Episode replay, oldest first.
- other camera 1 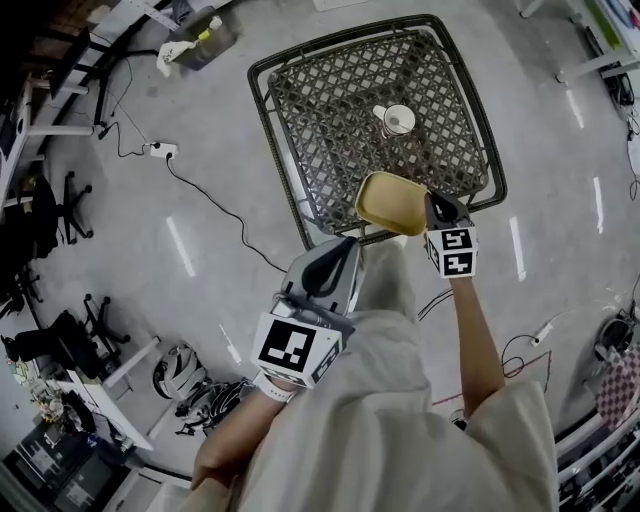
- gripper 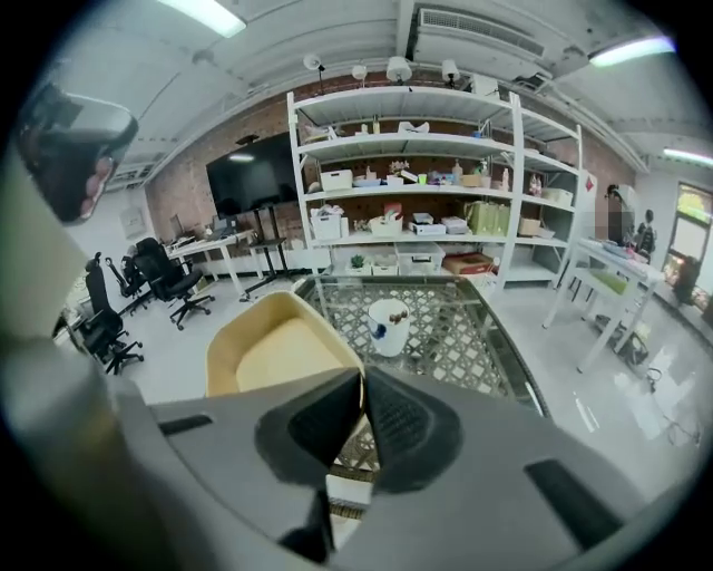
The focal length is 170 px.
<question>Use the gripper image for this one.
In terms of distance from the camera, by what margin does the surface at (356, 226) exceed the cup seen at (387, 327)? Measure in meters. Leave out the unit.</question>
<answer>1.51</answer>
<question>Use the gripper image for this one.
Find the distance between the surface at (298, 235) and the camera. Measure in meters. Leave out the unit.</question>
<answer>2.23</answer>
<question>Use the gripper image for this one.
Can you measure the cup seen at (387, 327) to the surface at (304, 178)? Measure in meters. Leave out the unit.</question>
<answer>1.65</answer>
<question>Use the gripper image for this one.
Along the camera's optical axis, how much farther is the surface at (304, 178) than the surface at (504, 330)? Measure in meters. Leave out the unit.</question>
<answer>1.07</answer>
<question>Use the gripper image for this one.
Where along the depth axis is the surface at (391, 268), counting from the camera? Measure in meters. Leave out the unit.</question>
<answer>1.58</answer>
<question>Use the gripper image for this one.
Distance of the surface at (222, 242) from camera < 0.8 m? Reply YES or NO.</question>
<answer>NO</answer>
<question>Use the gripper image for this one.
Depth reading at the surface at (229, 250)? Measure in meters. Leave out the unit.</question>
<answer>2.36</answer>
